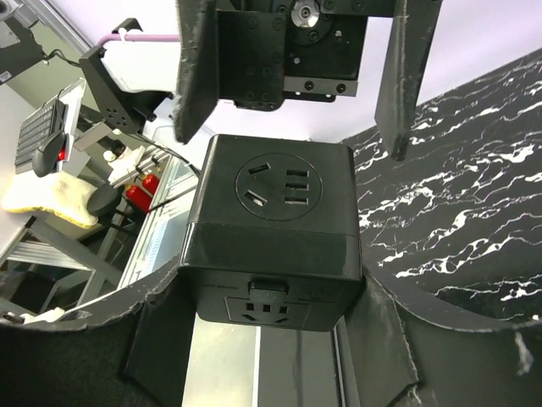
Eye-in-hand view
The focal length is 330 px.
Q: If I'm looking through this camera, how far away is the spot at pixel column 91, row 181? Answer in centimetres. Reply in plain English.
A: Maybe 256.1 centimetres.
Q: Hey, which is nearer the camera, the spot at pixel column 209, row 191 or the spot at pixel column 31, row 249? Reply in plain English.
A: The spot at pixel column 209, row 191 is closer to the camera.
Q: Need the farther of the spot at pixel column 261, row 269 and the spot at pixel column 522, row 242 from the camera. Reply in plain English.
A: That's the spot at pixel column 522, row 242.
